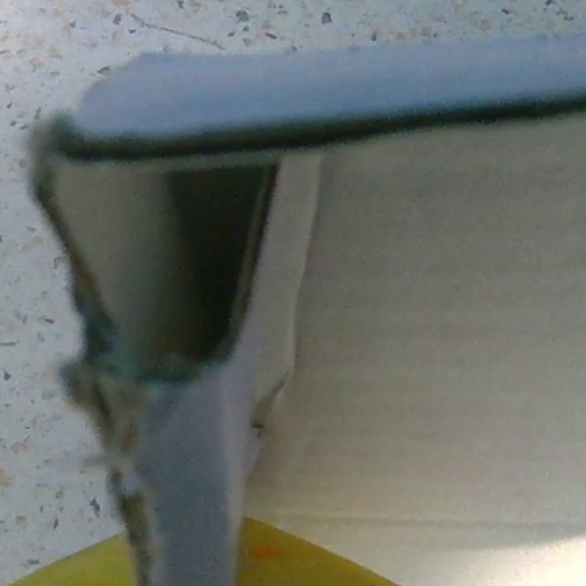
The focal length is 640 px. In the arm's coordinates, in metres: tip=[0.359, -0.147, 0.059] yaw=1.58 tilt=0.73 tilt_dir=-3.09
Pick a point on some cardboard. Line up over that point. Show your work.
Cardboard: at (419, 274)
Where the gripper would land: (219, 534)
Error right in the image ~ 0.042 m
Error up in the image ~ 0.052 m
Image right, in the arm's axes = (cos(yaw), sin(yaw)) = (cos(1.58), sin(1.58)) = (-0.009, 1.000)
Image up, in the arm's axes = (-sin(yaw), cos(yaw)) = (-1.000, -0.009)
Move = error right * image right + error up * image up = 0.042 * (-0.009, 1.000) + 0.052 * (-1.000, -0.009) = (-0.052, 0.042) m
Target = tip + move = (0.359, -0.147) + (-0.052, 0.042) = (0.307, -0.105) m
Distance to move = sqrt((-0.052)**2 + 0.042**2) = 0.067 m
Lined up before the move (within 0.02 m)? 0.067 >= 0.02, so no
